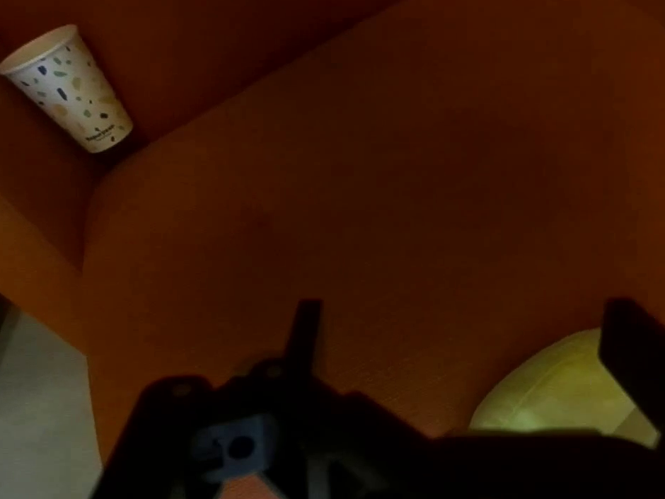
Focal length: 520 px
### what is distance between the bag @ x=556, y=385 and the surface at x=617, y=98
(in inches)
9.4

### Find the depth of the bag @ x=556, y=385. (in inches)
12.9

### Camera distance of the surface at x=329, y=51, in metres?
0.573

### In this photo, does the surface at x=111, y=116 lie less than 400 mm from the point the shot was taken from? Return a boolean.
false

